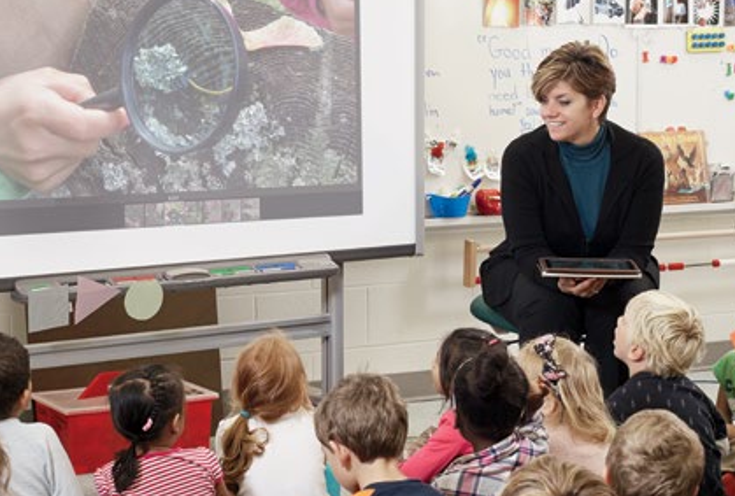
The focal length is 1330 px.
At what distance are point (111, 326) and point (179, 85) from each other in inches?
39.2

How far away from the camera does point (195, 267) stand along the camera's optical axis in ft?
12.8

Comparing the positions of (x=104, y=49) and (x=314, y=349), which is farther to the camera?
(x=314, y=349)

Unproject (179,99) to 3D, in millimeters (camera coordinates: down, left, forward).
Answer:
(-435, 548, 3877)

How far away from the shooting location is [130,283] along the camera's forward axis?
3.77 meters

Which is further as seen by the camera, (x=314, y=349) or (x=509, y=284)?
(x=314, y=349)

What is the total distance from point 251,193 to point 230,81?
13.4 inches

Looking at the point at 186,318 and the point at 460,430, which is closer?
the point at 460,430

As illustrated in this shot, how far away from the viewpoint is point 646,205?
373 centimetres

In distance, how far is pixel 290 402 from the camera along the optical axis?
125 inches

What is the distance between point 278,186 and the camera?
4.03 metres

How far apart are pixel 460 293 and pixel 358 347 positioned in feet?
1.49

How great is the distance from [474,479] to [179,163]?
167 centimetres

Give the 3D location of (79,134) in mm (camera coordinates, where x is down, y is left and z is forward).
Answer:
(-323, 813, 3762)

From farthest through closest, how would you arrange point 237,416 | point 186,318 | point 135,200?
point 186,318 → point 135,200 → point 237,416

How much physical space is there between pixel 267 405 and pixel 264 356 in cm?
12

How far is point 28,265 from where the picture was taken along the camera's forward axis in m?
3.69

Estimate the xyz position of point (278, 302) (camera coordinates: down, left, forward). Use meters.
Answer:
(0.20, 0.33, 4.83)

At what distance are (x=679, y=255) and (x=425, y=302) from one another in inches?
44.6

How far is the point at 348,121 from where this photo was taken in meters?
4.13

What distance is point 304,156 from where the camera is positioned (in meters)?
4.07

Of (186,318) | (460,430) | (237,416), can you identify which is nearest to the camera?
(460,430)

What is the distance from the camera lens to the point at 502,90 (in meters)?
5.01
